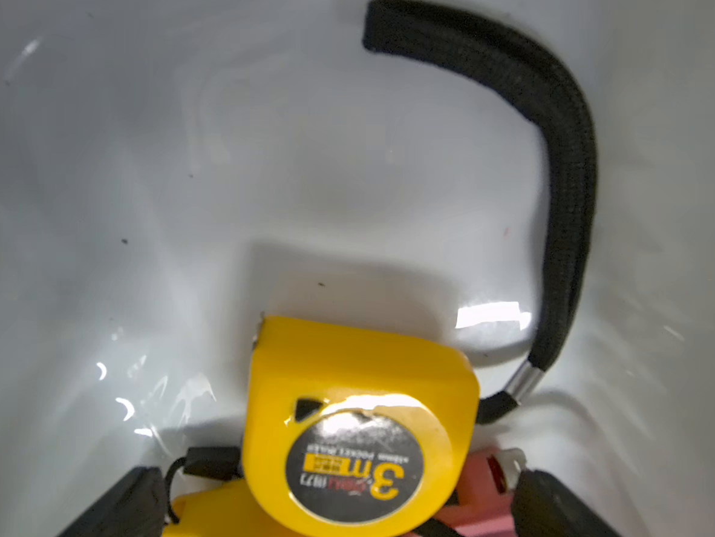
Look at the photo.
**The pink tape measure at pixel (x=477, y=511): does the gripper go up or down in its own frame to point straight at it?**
down

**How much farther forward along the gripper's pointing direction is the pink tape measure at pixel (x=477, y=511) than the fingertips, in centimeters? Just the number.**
1.6

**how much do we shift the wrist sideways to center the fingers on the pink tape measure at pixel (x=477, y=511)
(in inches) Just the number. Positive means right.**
+1.6

